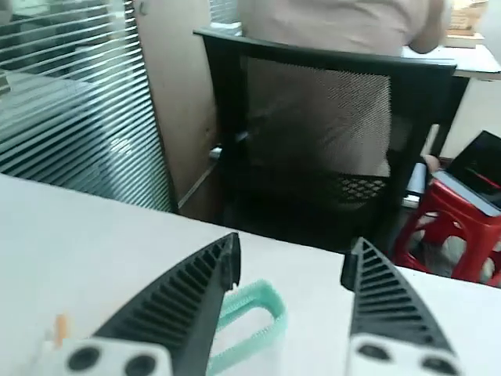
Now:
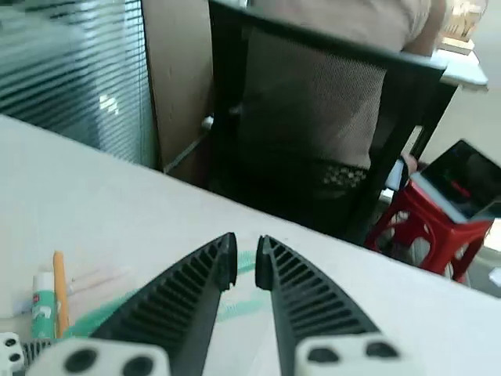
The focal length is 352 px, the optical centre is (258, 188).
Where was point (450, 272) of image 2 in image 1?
[491, 268]
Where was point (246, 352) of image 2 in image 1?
out of view
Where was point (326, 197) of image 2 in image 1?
[347, 212]
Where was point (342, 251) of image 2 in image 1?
hidden
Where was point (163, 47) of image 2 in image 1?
[165, 84]
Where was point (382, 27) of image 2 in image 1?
[379, 32]
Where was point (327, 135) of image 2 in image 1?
[339, 149]
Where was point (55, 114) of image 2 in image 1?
[67, 166]
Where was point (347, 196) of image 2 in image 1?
[368, 206]
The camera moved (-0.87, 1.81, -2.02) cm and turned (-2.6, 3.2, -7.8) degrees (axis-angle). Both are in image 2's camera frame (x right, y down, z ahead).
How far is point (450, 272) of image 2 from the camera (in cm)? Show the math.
In image 1: (491, 268)
Lens distortion: small
Corrected for the turn = (491, 268) rotated by (2.6, -3.2, 7.8) degrees = (450, 277)
Shift in y = 277 - 272 = 5 px, too small to triangulate
Estimated depth ≈ 141.9 cm
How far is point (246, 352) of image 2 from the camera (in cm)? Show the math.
In image 1: out of view, so can't triangulate
Estimated depth ≈ 37.6 cm
